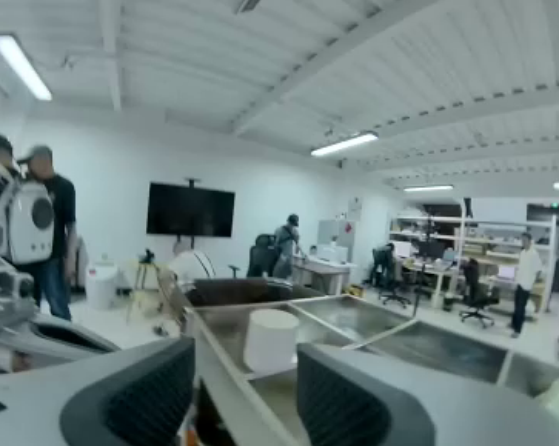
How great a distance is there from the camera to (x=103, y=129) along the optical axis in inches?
102.69

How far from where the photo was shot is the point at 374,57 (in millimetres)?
1816

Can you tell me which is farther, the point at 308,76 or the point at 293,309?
the point at 308,76

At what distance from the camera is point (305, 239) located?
165.12 inches

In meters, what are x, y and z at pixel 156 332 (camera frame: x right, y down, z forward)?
(-1.262, 1.162, 2.055)

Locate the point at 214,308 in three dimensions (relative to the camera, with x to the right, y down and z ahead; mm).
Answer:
(-123, 167, 420)

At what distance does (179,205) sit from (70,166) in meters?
1.703

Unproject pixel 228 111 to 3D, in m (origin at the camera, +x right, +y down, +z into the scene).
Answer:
(-0.710, -1.645, 3.149)

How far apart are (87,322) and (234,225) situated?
240.2 cm

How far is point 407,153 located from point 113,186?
4.769m

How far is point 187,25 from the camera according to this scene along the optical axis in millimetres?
1508

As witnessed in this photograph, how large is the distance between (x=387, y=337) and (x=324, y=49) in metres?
2.272

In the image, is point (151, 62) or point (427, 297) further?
point (427, 297)

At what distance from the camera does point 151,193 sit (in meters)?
2.737

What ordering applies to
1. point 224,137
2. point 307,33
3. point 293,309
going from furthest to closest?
point 224,137
point 307,33
point 293,309

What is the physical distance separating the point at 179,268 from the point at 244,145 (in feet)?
7.401

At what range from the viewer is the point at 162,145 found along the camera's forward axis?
3.027 m

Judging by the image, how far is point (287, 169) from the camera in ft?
13.233

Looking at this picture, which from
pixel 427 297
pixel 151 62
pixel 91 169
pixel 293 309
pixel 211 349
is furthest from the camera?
pixel 427 297

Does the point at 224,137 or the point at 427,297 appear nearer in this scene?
the point at 224,137

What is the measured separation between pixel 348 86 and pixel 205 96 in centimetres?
177.1

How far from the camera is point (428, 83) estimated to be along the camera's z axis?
6.654 ft

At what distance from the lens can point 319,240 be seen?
435.0 cm
